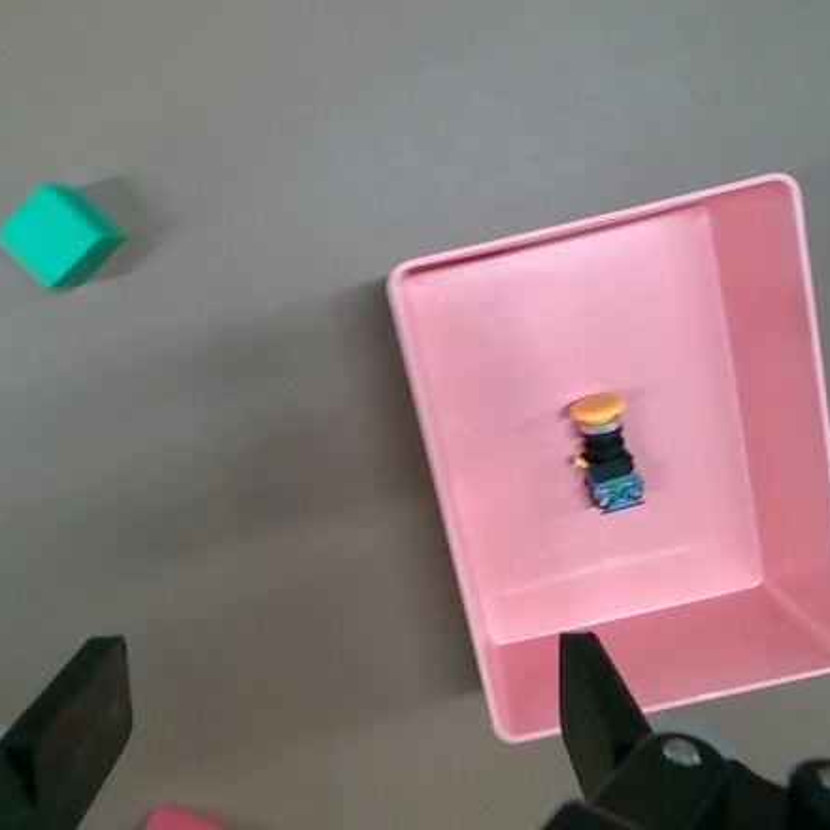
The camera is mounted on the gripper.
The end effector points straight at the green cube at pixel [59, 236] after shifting 0.198 m left and 0.115 m up.
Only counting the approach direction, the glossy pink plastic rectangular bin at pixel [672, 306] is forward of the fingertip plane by 0.367 m.
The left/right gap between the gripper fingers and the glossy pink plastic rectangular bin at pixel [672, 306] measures 0.215 m right.
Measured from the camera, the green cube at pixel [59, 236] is 0.460 m away.
